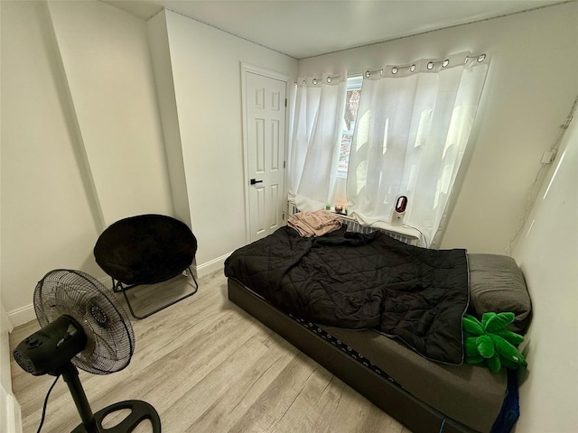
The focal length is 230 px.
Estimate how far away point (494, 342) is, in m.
1.081
